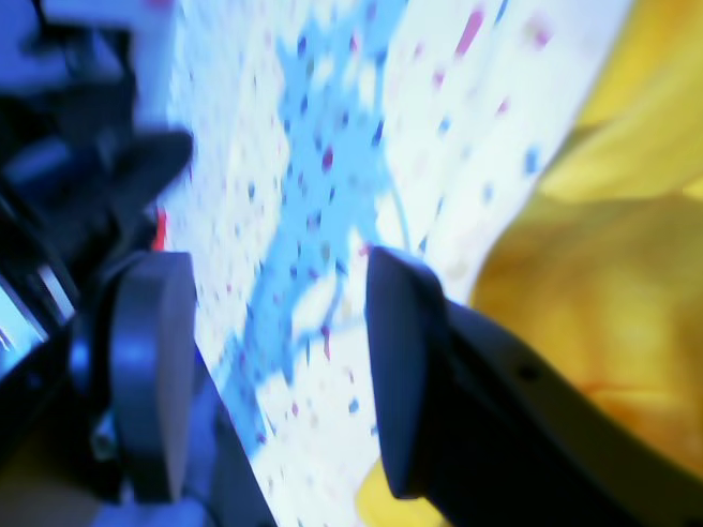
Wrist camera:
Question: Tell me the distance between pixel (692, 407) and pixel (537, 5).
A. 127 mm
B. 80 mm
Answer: A

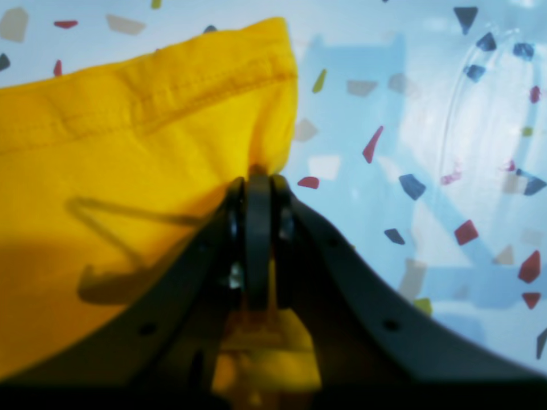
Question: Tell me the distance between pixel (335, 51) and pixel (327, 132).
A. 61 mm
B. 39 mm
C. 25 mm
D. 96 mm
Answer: B

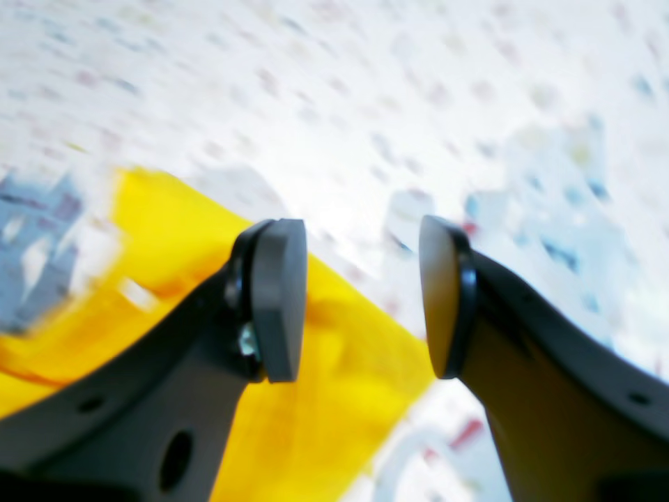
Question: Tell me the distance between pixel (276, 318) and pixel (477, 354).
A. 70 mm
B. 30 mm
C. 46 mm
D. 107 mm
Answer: C

